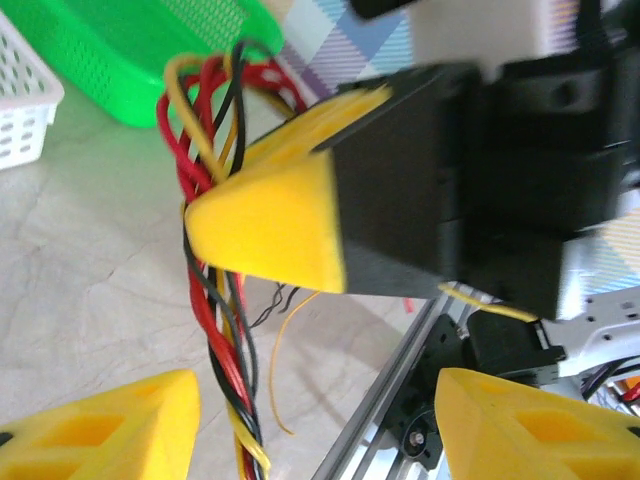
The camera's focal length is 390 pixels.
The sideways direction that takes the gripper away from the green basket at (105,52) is right.
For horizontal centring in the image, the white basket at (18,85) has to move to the right.
